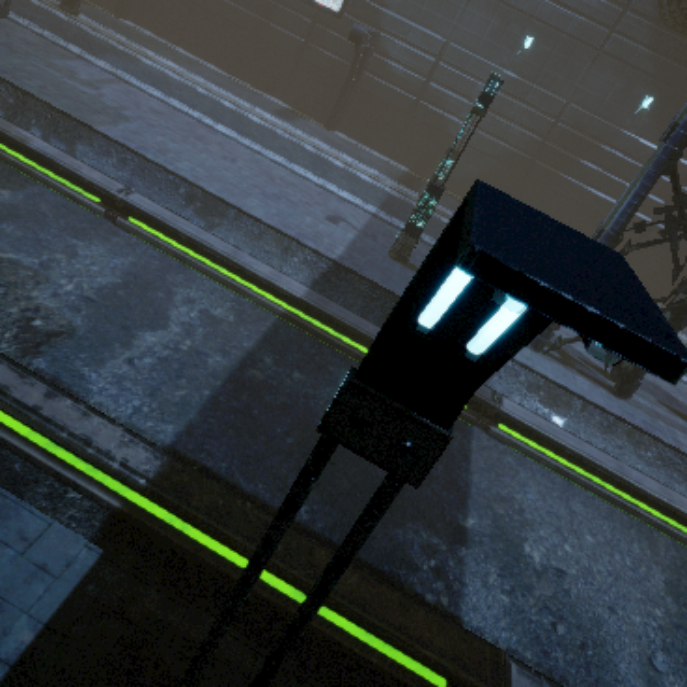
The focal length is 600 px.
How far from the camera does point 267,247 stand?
50.1 feet

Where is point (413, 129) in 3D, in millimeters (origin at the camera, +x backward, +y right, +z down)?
(-27334, 3315, -10265)

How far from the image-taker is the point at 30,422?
7891 mm

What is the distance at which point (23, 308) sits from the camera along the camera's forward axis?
34.0ft

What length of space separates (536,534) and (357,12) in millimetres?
23155

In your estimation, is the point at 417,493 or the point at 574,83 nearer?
the point at 417,493

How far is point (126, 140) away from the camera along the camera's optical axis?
15.5 metres

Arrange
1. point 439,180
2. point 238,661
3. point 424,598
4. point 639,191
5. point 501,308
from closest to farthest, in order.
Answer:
point 501,308 < point 238,661 < point 424,598 < point 639,191 < point 439,180

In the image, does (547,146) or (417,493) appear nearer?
(417,493)

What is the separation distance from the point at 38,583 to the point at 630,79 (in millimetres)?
27472

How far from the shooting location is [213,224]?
15.2 meters

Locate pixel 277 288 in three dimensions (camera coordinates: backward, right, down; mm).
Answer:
(-13722, -1546, -1343)

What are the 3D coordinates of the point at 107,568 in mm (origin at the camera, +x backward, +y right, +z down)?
(-6438, -2415, 2230)

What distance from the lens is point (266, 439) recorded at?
10.6 metres

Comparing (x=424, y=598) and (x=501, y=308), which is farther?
(x=424, y=598)

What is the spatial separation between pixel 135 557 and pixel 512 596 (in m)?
6.12

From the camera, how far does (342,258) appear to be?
15.6 meters

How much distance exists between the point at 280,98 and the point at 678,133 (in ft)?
64.8

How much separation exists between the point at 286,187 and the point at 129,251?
250 inches

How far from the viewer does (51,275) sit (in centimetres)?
1142

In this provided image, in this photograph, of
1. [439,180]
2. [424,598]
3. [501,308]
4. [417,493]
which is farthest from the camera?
[439,180]

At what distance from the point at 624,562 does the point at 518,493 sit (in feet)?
7.62

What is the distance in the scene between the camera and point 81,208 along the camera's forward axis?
1388cm
